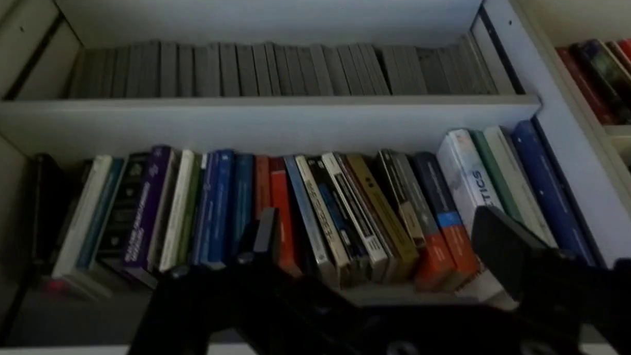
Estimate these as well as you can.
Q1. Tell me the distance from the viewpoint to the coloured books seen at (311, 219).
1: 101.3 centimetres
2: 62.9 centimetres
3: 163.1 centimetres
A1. 2: 62.9 centimetres

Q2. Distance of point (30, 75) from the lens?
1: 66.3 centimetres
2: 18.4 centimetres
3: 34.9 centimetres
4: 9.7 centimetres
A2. 1: 66.3 centimetres

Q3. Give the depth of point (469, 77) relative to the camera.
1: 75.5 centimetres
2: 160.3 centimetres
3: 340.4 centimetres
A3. 1: 75.5 centimetres

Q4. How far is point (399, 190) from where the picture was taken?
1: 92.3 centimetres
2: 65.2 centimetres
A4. 2: 65.2 centimetres

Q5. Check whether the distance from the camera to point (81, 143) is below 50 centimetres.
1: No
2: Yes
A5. 1: No

